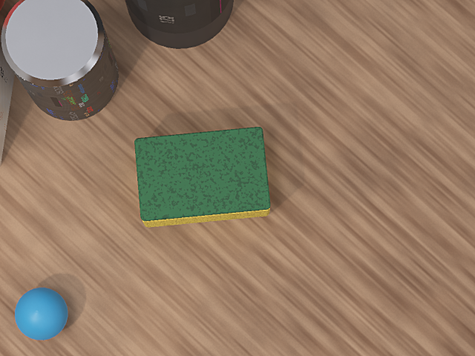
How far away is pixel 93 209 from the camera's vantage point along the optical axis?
0.925 meters

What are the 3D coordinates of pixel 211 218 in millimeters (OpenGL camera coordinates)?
(-20, -31, -907)

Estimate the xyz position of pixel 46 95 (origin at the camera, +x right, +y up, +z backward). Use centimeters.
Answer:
(-14.0, 6.1, -86.0)

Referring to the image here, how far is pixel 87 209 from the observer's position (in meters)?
0.925

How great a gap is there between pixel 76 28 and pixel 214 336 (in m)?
0.258

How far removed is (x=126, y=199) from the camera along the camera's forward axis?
92.7 centimetres

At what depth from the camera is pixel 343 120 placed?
938 mm

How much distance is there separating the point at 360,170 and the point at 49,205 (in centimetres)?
24.7

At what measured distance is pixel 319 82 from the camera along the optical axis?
37.18 inches

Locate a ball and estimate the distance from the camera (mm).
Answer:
[41, 314], 870 mm

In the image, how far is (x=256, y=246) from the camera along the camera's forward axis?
3.016 ft

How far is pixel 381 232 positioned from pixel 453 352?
4.22 inches

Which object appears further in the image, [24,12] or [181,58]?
[181,58]

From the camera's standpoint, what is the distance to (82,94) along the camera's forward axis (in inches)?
34.29

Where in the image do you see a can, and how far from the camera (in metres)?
(61, 56), 0.835 metres

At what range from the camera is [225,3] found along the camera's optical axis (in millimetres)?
905

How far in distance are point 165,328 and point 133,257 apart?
6.1cm

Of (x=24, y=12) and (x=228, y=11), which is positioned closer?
(x=24, y=12)
